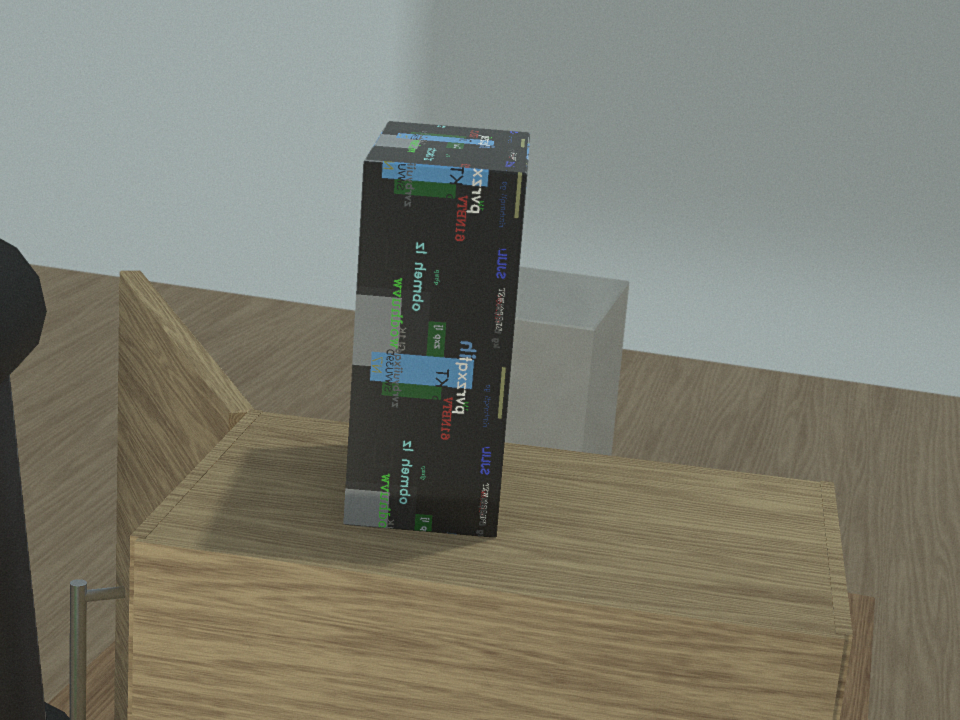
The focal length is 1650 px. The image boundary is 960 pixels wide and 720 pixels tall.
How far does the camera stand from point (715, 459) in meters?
4.227

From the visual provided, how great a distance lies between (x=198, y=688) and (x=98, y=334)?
4312 mm

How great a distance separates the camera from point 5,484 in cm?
108.8

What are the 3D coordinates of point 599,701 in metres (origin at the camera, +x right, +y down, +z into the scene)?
(0.047, 0.133, 0.644)

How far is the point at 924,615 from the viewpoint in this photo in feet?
11.205

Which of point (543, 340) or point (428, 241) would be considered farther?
point (543, 340)

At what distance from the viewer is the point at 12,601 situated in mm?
1109

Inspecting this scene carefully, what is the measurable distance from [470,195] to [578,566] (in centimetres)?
15.5

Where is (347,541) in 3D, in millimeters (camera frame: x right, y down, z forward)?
(-54, 74, 673)

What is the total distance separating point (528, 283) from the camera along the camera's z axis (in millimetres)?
3803

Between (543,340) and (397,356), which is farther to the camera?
(543,340)

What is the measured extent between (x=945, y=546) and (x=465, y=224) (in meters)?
3.348

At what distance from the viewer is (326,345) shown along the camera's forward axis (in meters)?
4.926

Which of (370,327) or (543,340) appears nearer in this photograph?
(370,327)

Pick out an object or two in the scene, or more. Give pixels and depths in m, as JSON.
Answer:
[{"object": "box", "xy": [434, 327], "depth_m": 0.661}]

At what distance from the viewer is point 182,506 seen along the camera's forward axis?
2.279 ft

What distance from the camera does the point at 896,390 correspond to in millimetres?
4925

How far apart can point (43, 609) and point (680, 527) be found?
2.626 metres
